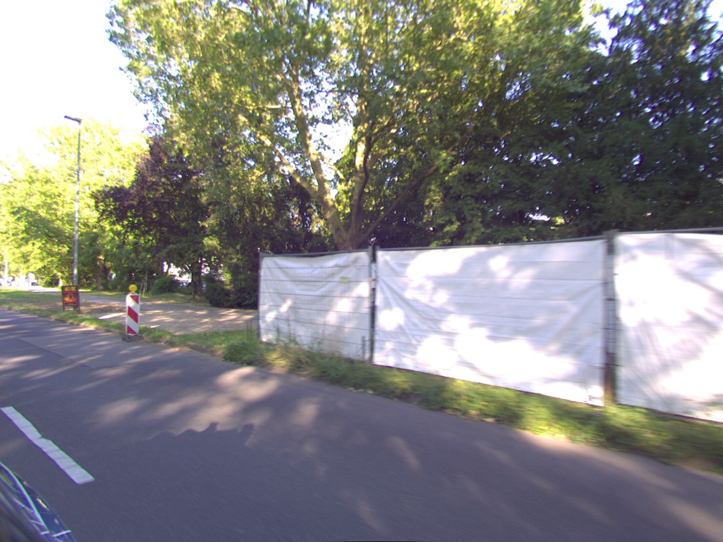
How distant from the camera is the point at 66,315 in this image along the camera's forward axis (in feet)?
56.2

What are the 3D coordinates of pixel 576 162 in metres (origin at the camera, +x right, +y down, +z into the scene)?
(6.47, -3.16, 13.23)

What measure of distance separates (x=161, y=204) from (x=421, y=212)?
19804mm

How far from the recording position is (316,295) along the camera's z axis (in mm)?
8261

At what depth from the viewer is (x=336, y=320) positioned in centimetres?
782

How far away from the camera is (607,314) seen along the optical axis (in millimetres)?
4715

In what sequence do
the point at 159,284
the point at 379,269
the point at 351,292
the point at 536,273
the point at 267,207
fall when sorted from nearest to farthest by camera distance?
the point at 536,273, the point at 379,269, the point at 351,292, the point at 267,207, the point at 159,284

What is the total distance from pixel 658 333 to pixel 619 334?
350 millimetres

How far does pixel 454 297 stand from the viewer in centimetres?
614

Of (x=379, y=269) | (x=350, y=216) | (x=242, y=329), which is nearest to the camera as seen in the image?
(x=379, y=269)

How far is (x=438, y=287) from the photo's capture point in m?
6.33

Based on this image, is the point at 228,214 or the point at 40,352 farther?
the point at 228,214

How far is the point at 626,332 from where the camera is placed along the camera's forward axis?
14.8 ft

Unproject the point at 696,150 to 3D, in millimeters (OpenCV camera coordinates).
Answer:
(9545, -3339, 12410)

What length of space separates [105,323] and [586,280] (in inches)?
553

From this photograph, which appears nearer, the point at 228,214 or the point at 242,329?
the point at 242,329

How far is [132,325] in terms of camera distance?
39.7 ft

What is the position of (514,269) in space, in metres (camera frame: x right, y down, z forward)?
(1.90, -0.01, 5.51)

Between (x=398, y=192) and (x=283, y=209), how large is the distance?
6.92 m

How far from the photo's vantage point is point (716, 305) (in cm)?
404

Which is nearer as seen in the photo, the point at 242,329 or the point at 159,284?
the point at 242,329

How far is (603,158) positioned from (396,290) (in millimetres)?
8208

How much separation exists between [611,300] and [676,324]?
2.06 ft
